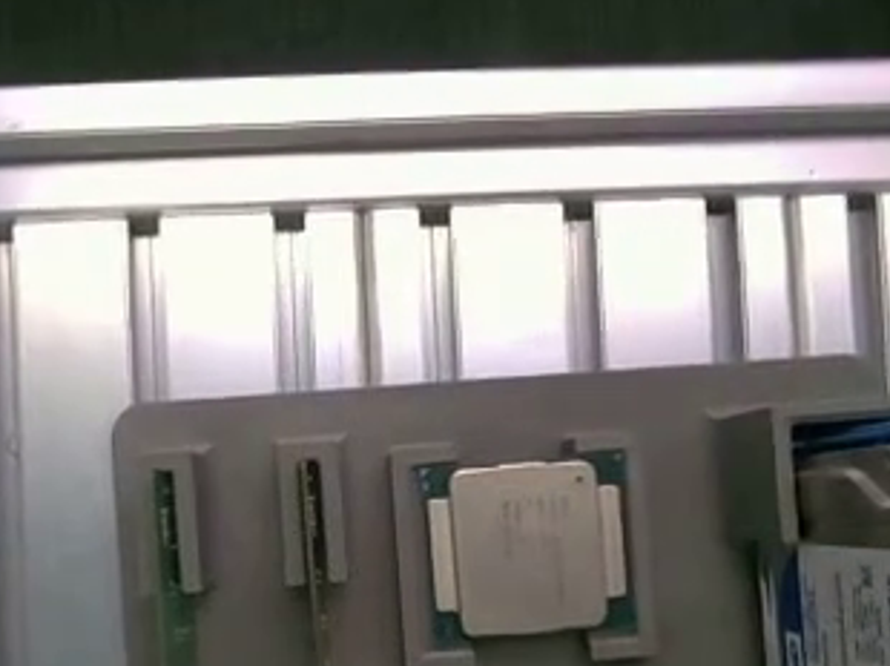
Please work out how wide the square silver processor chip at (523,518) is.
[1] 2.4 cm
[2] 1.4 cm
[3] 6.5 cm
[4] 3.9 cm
4

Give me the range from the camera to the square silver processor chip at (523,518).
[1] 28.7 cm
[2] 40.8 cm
1

